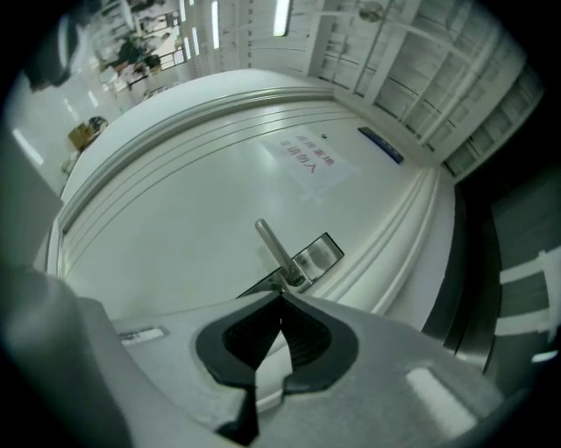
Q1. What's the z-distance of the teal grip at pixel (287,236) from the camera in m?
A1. This photo doesn't show any teal grip.

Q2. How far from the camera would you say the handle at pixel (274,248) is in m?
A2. 0.209 m

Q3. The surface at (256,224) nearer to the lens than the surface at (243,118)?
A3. yes

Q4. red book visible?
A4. no

